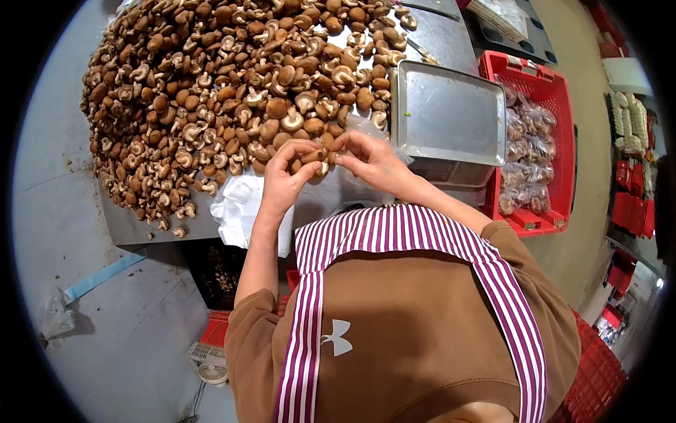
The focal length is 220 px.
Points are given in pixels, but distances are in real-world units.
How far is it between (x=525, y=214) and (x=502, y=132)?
1.307 feet

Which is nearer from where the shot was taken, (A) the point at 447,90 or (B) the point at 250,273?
(B) the point at 250,273

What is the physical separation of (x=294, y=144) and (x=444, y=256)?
0.886ft

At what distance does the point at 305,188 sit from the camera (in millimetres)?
596

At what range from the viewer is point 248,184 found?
570 mm

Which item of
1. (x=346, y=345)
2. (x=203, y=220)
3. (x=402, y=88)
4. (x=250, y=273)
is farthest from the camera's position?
(x=203, y=220)

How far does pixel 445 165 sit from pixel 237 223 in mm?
608

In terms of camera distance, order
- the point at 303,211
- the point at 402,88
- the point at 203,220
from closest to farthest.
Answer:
the point at 402,88
the point at 303,211
the point at 203,220

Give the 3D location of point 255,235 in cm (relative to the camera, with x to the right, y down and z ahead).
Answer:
(-14.6, 4.1, 33.8)

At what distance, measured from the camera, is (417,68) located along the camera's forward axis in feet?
1.357

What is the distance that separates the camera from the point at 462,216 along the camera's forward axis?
1.079 ft

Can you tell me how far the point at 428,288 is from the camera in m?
0.197

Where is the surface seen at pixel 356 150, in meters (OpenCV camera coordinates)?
(0.022, -0.097, 0.337)

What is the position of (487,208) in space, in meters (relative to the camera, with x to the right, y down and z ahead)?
(0.494, -0.009, 0.618)

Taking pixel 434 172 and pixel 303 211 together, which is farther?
pixel 303 211

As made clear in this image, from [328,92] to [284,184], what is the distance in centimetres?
32.8

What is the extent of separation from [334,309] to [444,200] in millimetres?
245

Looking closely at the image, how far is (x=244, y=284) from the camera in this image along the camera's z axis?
0.341m

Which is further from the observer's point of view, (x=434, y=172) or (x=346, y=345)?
(x=434, y=172)

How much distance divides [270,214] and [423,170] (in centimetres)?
40.4

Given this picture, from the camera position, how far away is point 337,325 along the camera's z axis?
19.5cm

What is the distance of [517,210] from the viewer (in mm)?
615

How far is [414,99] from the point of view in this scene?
1.440 ft
